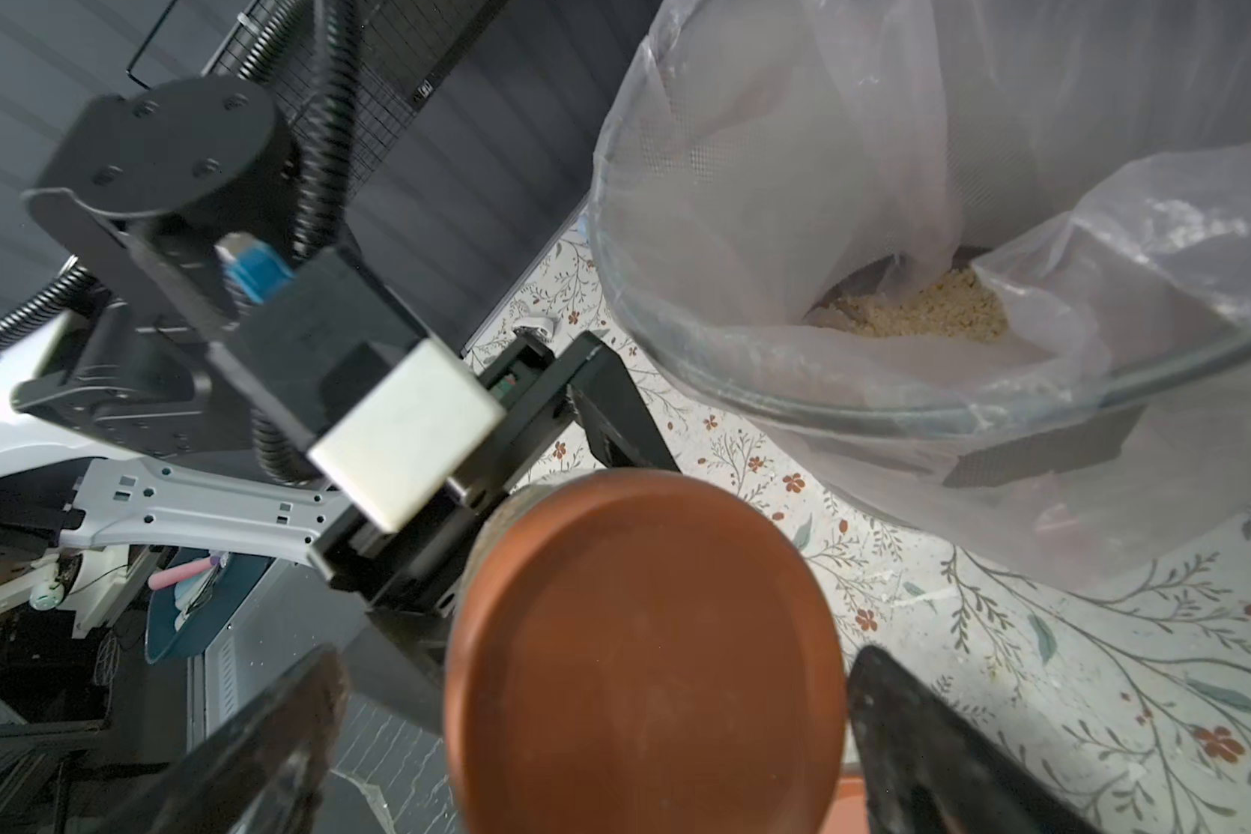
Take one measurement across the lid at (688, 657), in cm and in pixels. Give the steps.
Physical size ≈ 7.0 cm
Opposite edges: (449, 657), (840, 657)
Size in the image = 840 − 449 = 391 px
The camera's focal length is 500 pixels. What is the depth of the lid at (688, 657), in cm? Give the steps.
Distance = focal length × physical size / size in the image = 500 × 7.0 / 391 = 9.0 cm
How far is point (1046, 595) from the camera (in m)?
0.32
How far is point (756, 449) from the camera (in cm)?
45.0
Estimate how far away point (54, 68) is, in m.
0.43
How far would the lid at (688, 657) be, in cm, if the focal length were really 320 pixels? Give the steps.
Distance = focal length × physical size / size in the image = 320 × 7.0 / 391 = 5.7 cm
